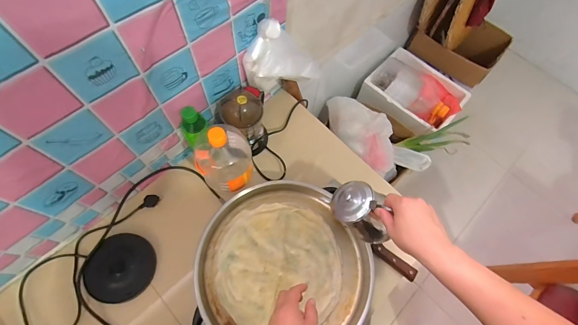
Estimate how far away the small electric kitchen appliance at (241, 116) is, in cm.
75.3
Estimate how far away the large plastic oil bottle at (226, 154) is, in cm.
66.0
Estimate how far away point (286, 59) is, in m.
0.673
